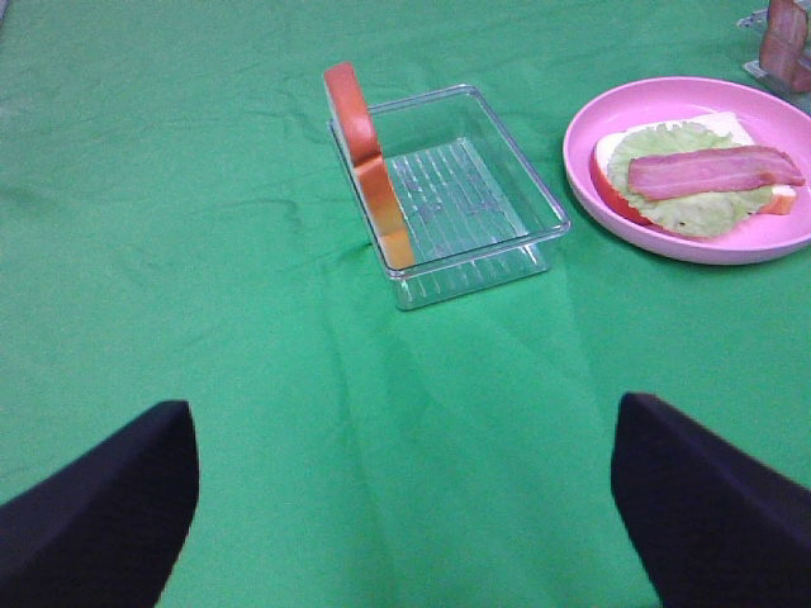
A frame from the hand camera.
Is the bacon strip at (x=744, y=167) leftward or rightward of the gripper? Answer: Hmm, right.
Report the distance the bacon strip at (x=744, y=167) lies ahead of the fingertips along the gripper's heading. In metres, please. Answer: Approximately 0.365 m.
